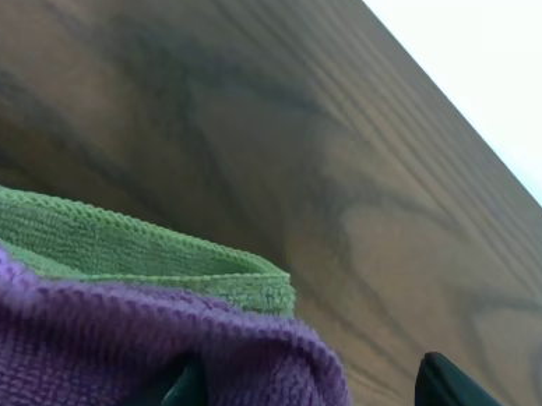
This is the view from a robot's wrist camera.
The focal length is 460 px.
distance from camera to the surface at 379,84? Close to 22.5 centimeters.
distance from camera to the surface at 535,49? Close to 22.5 centimeters.
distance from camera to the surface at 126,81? Close to 15.5 centimeters.
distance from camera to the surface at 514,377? Close to 27.1 centimeters.
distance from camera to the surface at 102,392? Close to 9.6 centimeters.
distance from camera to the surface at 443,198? Close to 24.6 centimeters.
